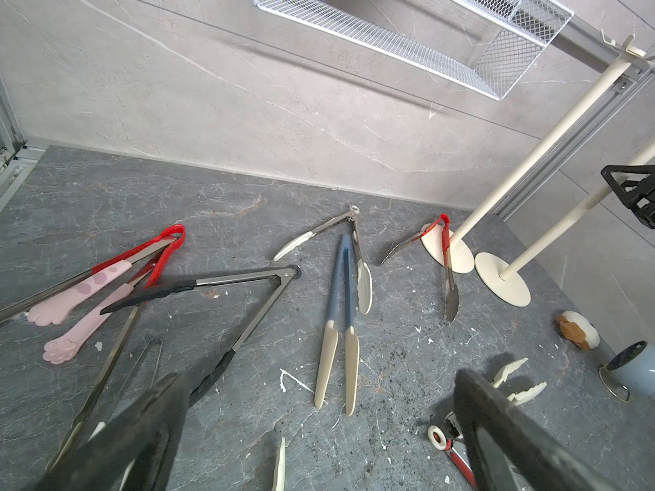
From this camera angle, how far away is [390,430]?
351 millimetres

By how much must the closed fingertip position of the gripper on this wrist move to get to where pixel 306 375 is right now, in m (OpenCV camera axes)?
(-0.025, 0.106, 0.256)

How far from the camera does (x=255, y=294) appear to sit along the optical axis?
1.301 feet

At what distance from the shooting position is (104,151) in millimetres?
476

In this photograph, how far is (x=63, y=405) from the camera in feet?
0.833

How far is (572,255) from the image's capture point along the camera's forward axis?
75.5 cm

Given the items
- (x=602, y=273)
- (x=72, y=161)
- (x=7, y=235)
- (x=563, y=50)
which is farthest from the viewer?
(x=602, y=273)

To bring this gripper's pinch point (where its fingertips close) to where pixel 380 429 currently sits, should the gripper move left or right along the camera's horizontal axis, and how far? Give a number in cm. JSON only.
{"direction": "right", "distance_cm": 6.6}

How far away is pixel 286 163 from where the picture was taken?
0.595 metres

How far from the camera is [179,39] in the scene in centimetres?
40.2

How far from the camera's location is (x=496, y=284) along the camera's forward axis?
627 mm

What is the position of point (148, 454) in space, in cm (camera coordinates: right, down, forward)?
(-5.3, 5.8, 8.2)

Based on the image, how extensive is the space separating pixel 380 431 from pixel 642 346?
1.791ft

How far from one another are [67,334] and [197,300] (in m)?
0.129

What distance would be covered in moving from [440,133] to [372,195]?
20.7 cm

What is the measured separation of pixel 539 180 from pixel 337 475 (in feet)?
2.914

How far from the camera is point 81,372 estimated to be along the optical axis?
274 mm

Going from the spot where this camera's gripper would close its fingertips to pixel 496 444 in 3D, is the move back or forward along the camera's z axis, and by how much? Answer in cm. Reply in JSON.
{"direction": "back", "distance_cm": 1.8}

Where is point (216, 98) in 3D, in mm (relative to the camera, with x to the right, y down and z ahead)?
(-197, -244, 472)

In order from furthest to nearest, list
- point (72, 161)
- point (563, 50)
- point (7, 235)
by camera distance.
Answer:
point (563, 50) > point (72, 161) > point (7, 235)

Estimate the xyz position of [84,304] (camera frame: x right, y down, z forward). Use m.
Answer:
(-0.281, 0.064, 0.310)

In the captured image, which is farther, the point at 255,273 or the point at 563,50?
the point at 563,50

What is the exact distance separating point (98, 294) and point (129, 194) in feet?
0.565

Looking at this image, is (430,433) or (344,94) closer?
(430,433)

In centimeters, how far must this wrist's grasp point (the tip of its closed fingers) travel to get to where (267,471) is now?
25.3

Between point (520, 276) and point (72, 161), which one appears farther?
point (520, 276)

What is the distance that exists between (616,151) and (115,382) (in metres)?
1.056
